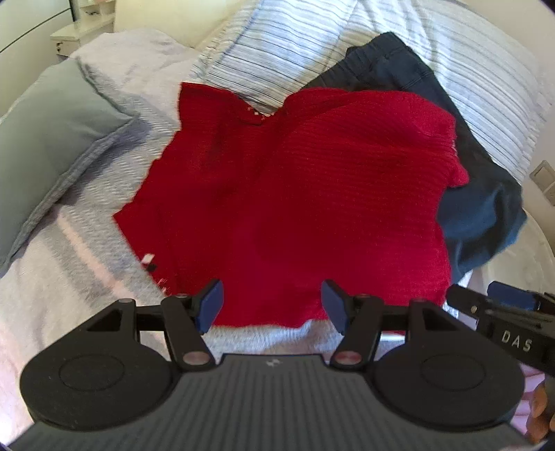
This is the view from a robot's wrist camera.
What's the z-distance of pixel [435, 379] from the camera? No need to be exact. 45mm
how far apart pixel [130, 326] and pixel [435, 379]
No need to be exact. 89mm
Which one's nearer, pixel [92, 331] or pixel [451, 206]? pixel [92, 331]
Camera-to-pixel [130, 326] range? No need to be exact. 70mm
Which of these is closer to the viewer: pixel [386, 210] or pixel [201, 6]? pixel [386, 210]
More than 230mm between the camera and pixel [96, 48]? yes
